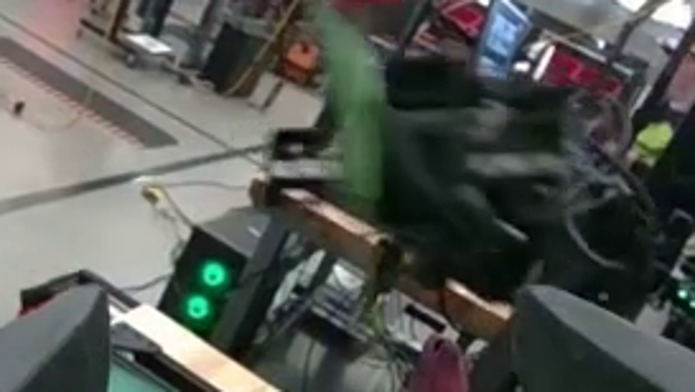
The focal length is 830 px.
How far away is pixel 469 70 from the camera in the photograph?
1.658ft

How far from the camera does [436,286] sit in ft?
1.744

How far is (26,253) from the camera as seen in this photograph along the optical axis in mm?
2894

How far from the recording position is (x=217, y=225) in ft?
8.781

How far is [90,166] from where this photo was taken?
3.986m

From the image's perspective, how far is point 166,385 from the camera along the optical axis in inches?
36.07

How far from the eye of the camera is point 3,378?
0.240ft

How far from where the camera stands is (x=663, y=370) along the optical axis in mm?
84

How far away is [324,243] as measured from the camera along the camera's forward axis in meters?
1.964

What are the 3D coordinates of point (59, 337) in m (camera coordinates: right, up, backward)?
(-0.030, -0.015, -0.084)

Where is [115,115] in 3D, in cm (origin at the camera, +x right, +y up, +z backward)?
(-142.6, 49.1, -492.2)

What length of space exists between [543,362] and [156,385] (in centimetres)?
86.3

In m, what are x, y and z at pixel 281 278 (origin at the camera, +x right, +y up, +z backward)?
(-0.201, -0.243, -2.427)
